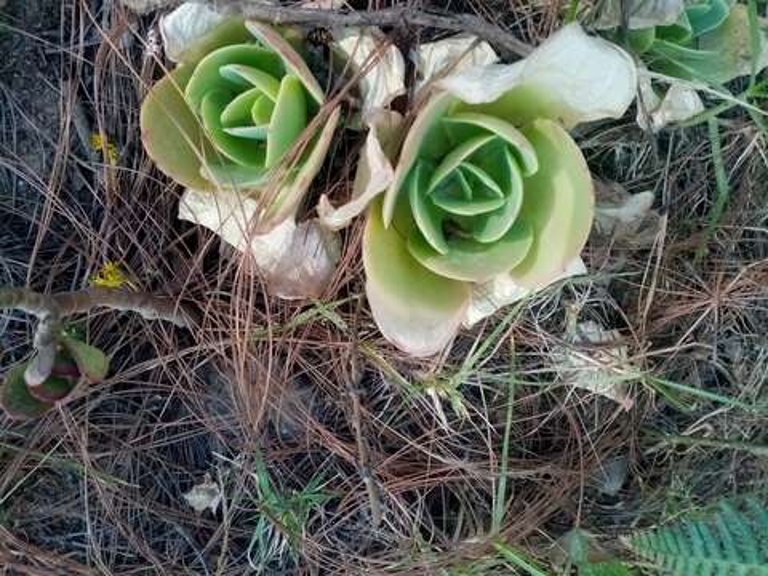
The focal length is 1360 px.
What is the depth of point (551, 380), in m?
0.79
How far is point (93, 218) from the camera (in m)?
0.78
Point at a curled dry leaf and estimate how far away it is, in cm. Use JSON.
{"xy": [557, 80], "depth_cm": 64.8}
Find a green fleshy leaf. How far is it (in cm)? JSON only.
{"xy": [554, 205], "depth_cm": 66.5}
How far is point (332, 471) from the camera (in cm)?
80.4
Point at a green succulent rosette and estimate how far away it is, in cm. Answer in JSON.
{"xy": [488, 186], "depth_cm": 66.3}
